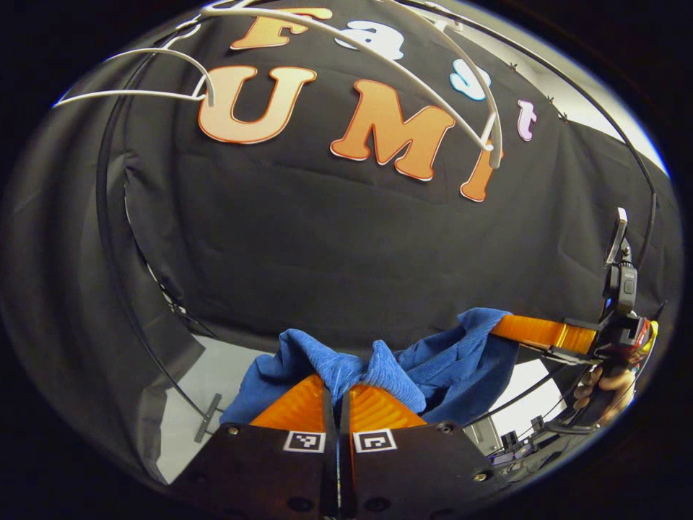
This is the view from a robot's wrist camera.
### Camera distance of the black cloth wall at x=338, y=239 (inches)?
29.8 in

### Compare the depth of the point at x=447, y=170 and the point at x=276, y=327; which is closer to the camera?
The point at x=447, y=170

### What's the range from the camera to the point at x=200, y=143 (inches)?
19.7 in

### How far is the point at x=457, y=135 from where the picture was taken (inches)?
23.0 in

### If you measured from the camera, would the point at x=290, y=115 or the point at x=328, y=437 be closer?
The point at x=328, y=437

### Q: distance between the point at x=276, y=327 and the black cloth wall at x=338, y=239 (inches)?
21.5 in

